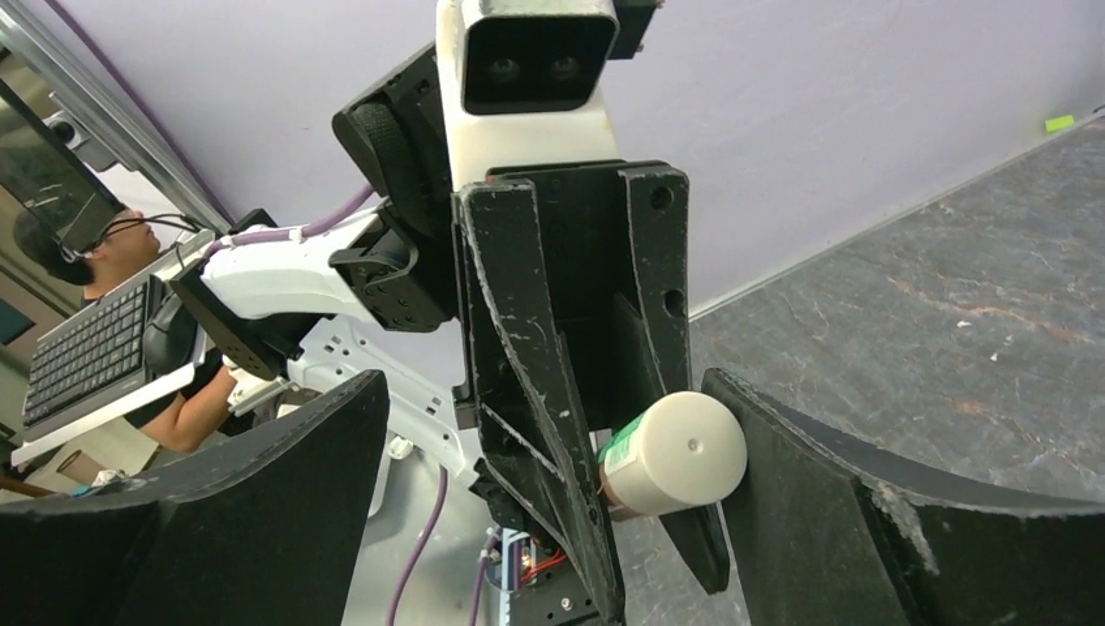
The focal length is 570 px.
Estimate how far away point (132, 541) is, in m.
0.057
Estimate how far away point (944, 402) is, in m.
0.475
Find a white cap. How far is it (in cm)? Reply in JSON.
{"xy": [675, 453], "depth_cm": 11.4}
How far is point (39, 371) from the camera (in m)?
0.786
